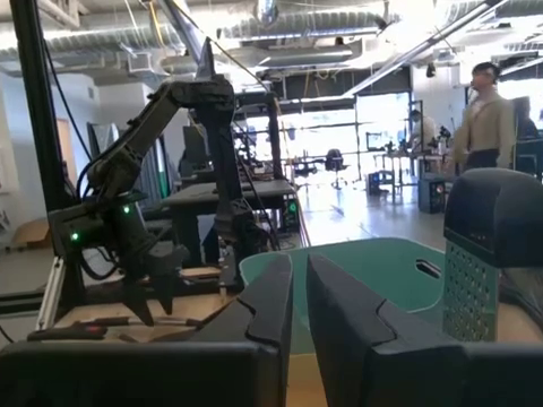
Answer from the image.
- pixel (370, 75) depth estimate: 561 centimeters.
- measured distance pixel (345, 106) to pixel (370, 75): 68 centimeters.
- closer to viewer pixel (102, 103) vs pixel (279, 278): Pixel (279, 278).
